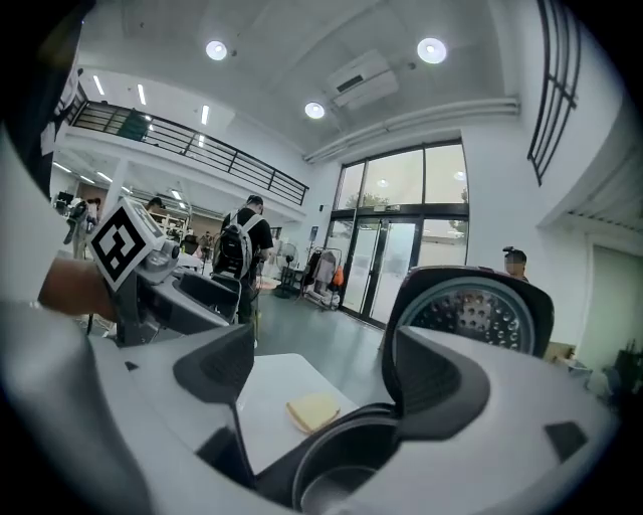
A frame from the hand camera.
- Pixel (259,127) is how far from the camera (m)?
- 3.714m
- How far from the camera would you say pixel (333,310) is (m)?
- 3.708m
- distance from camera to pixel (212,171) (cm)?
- 293.1cm
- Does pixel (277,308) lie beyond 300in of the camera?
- nope
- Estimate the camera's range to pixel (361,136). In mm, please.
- 3485mm
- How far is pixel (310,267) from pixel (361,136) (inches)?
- 150.1in
